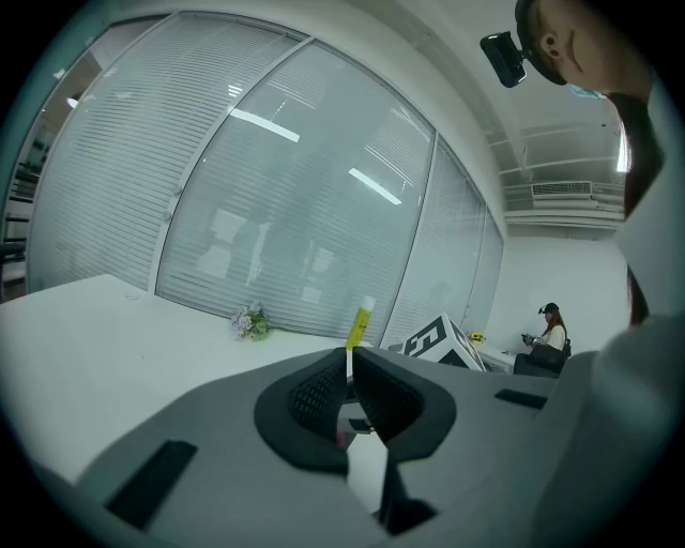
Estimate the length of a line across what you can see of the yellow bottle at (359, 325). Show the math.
True size ≈ 23.6 cm
Edge pixels: (351, 349), (371, 297)
Size in the image = √((371 - 351)² + (349 - 297)²) = 56 px
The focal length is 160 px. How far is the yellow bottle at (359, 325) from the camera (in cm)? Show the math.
Depth = focal length · true size / size in the image = 160 · 23.6 / 56 = 67.4 cm
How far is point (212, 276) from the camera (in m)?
0.478
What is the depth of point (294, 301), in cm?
63.0
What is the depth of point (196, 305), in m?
0.456
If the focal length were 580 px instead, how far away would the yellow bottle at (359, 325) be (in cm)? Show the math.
Depth = focal length · true size / size in the image = 580 · 23.6 / 56 = 244.4 cm
